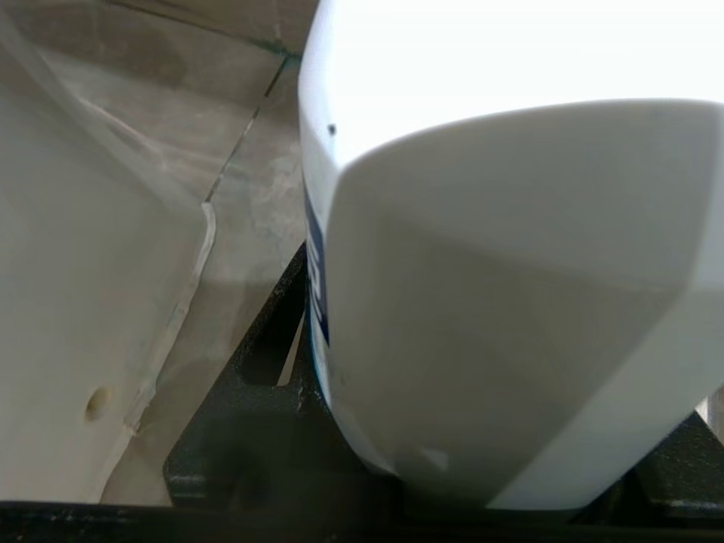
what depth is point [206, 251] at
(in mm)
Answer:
Estimated at 322 millimetres.
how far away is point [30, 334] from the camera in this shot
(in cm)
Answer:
Estimated at 19.5 centimetres.
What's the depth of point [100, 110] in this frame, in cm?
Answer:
It's roughly 37.9 centimetres from the lens.
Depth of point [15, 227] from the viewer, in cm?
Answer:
Point [15, 227] sits about 18.1 centimetres away.
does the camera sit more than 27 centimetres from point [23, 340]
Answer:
No
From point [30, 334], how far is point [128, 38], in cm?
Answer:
Roughly 31.0 centimetres.
